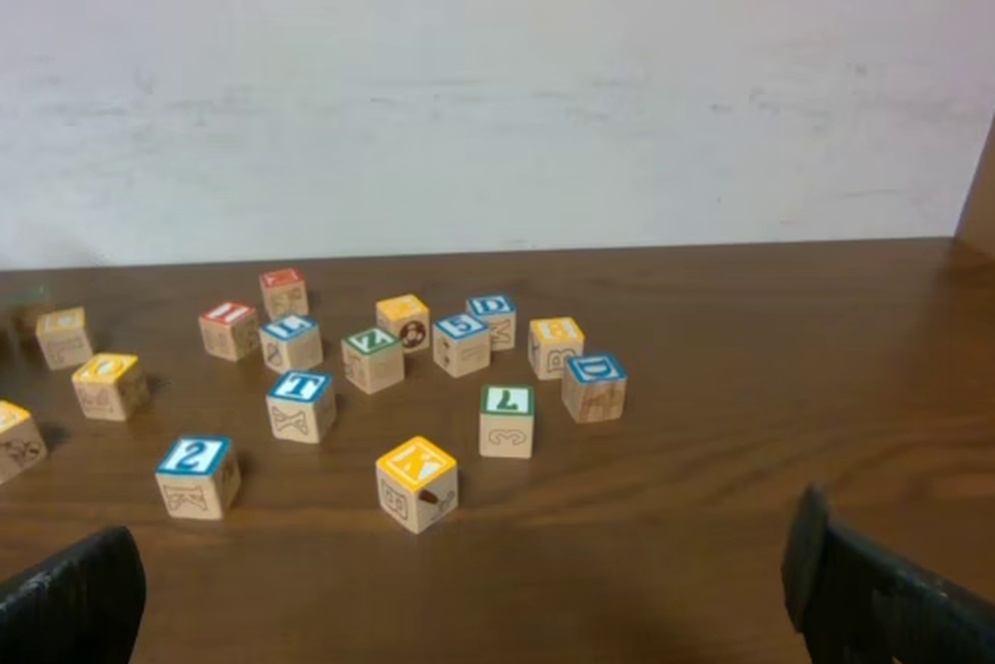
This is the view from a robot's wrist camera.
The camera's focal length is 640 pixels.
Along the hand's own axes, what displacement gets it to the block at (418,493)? The TCP reaches the block at (418,493) after a tool-frame translation of 0.020 metres to the left, 0.116 metres down and 0.177 metres forward.
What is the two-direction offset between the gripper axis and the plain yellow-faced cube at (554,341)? You'd move 0.060 metres to the right and 0.097 metres down.
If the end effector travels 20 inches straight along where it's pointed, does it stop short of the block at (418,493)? no
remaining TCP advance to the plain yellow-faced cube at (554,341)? 0.313 metres in the pointing direction.
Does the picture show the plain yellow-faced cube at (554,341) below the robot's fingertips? No.
